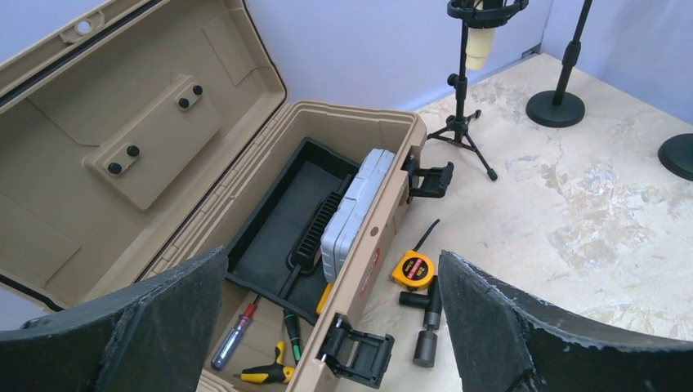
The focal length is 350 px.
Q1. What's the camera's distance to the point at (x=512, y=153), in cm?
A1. 68.3 centimetres from the camera.

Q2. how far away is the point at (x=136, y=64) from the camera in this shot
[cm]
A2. Approximately 41.0 centimetres.

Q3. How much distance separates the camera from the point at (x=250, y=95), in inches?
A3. It's roughly 22.9 inches from the lens.

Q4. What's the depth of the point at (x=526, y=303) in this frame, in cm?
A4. Roughly 9.0 centimetres.

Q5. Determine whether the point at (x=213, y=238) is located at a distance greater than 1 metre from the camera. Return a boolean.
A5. false

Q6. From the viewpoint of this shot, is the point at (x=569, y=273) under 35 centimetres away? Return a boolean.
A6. false

